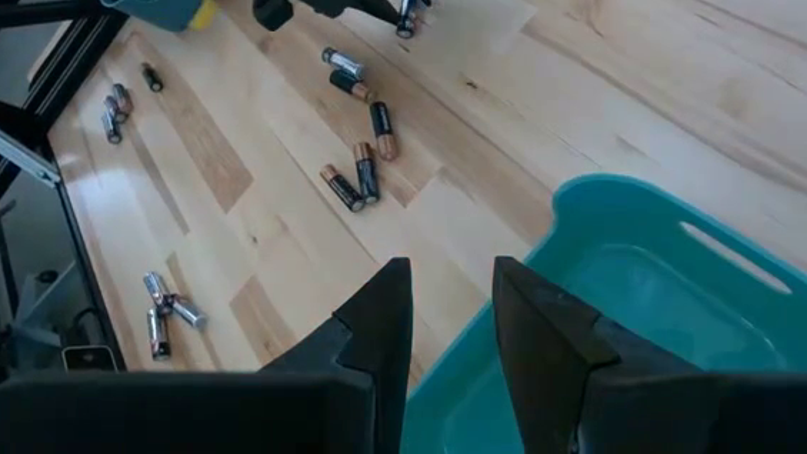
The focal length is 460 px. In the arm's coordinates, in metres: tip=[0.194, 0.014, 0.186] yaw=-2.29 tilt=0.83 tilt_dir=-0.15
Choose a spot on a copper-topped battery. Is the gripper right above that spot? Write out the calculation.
Copper-topped battery: at (343, 82)
Going straight down, the gripper lands at: (592, 323)
Gap right in the image ≈ -0.176 m
Gap up in the image ≈ 0.206 m
Image right, in the arm's axes = (cos(yaw), sin(yaw)) = (cos(-2.29), sin(-2.29)) = (-0.659, -0.752)
Image up, in the arm's axes = (-sin(yaw), cos(yaw)) = (0.752, -0.659)
Move = gap right × image right + gap up × image up = -0.176 × (-0.659, -0.752) + 0.206 × (0.752, -0.659) = (0.271, -0.003) m
New position = tip + move = (0.194, 0.014) + (0.271, -0.003) = (0.465, 0.011) m
Distance to move = √(0.271² + (-0.003)²) = 0.271 m
Lined up (within 0.02 m)? 0.271 ≥ 0.02, so no
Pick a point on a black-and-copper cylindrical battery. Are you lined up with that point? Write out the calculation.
Black-and-copper cylindrical battery: at (339, 184)
Going straight down, the gripper lands at: (592, 323)
Gap right in the image ≈ -0.179 m
Gap up in the image ≈ 0.113 m
Image right, in the arm's axes = (cos(yaw), sin(yaw)) = (cos(-2.29), sin(-2.29)) = (-0.659, -0.752)
Image up, in the arm's axes = (-sin(yaw), cos(yaw)) = (0.752, -0.659)
Move = gap right × image right + gap up × image up = -0.179 × (-0.659, -0.752) + 0.113 × (0.752, -0.659) = (0.203, 0.060) m
New position = tip + move = (0.194, 0.014) + (0.203, 0.060) = (0.397, 0.074) m
Distance to move = √(0.203² + 0.060²) = 0.212 m
Lined up (within 0.02 m)? 0.212 ≥ 0.02, so no
